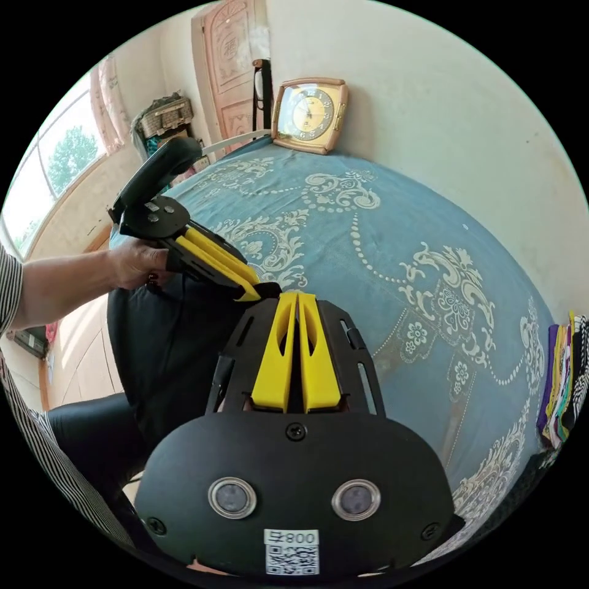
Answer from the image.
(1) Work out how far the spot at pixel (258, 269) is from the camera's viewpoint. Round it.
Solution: about 23 centimeters
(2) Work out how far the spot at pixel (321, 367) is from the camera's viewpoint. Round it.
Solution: about 7 centimeters
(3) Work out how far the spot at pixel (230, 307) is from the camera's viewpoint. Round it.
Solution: about 18 centimeters
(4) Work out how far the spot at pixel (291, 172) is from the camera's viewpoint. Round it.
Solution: about 37 centimeters
